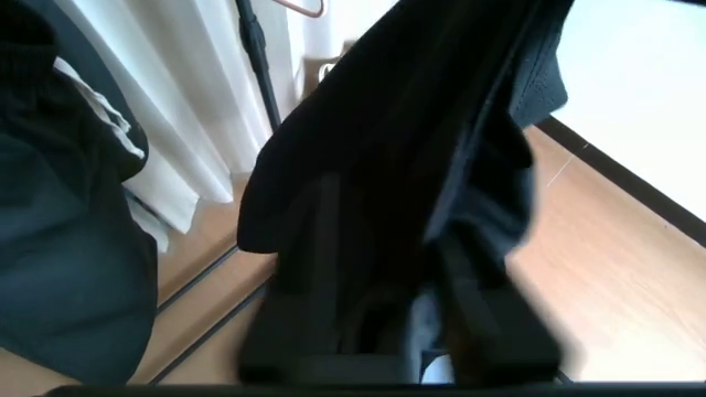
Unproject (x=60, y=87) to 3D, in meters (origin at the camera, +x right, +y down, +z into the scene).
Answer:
(-0.271, -0.104, 0.338)

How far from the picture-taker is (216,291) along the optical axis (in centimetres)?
111.7

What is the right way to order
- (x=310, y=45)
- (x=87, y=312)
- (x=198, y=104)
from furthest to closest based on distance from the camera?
(x=310, y=45) > (x=198, y=104) > (x=87, y=312)

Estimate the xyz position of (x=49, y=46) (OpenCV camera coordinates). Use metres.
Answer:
(-0.251, -0.127, 0.302)

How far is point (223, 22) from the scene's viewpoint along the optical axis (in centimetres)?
82.6

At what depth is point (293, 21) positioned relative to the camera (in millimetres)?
933

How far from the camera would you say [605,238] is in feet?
4.139

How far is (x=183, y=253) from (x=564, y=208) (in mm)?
1320

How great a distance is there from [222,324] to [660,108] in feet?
4.777

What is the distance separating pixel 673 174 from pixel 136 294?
1.508m

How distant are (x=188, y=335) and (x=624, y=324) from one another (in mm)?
1349

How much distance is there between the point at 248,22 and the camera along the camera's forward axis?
484 millimetres

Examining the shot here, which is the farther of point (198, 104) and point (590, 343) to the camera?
point (590, 343)

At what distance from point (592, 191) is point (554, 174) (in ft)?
0.488

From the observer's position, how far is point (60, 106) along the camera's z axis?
1.138 ft

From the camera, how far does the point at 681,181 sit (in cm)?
116.2

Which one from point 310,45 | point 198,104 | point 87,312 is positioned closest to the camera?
point 87,312

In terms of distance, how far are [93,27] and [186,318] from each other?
0.818 meters

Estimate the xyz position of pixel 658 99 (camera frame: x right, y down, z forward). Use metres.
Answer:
(0.912, -0.292, 1.069)

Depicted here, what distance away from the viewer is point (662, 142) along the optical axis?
1.131 m

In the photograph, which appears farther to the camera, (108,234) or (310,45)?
(310,45)

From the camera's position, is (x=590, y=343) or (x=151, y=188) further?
(x=590, y=343)

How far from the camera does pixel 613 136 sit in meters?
1.239
